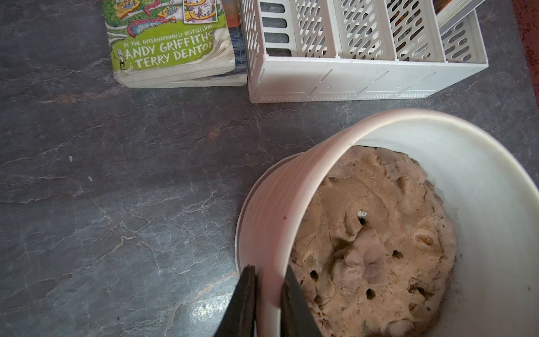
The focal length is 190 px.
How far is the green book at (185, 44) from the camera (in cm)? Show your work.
Real span ~ 13.1 cm
Edges: (108, 44), (232, 44)
Apparent span = 232 - 108 = 124 px
Depth = focal length * real span / apparent span = 190 * 13.1 / 124 = 20.1 cm
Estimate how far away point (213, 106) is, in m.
0.255
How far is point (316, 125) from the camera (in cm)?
28.8
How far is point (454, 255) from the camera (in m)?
0.141
